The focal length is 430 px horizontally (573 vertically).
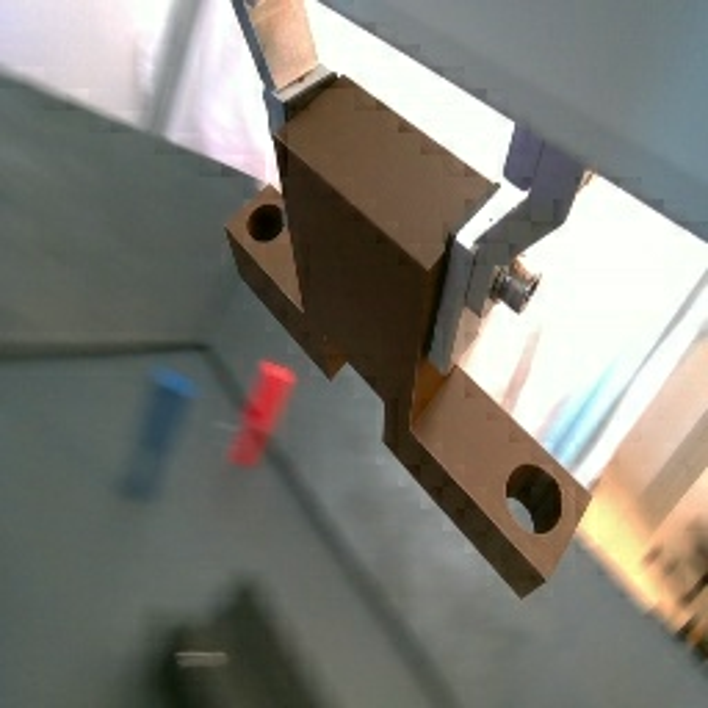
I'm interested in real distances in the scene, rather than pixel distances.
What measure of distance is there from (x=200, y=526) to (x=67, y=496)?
0.369ft

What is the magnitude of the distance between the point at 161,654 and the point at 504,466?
0.245 m

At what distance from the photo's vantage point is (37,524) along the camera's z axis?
328 millimetres

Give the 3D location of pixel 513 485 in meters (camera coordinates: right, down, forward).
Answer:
(0.077, 0.044, 0.200)

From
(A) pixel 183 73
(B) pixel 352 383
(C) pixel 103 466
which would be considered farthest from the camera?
(A) pixel 183 73

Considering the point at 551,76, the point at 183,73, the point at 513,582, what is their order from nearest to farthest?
1. the point at 551,76
2. the point at 513,582
3. the point at 183,73

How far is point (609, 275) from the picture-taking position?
1.703ft

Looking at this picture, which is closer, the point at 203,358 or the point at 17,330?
the point at 17,330

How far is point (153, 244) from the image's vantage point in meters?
0.539

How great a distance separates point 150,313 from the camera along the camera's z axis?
0.538 metres

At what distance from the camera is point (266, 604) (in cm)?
34.6

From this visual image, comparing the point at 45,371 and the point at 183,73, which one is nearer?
the point at 45,371

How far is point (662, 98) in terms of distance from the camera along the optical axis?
0.065m

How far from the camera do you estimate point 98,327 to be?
484mm

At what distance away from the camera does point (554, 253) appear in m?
0.543

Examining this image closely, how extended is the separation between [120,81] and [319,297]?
0.927 metres

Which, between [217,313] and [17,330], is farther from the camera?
[217,313]

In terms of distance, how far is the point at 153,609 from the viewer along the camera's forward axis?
33.4 centimetres

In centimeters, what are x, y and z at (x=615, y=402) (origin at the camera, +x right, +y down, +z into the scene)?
(34.5, 4.3, 54.9)

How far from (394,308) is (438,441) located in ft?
0.211

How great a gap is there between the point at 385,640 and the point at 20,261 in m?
0.461

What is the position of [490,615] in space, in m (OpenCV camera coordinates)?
(0.152, 0.203, 0.451)

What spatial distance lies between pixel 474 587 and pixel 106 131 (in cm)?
55.7
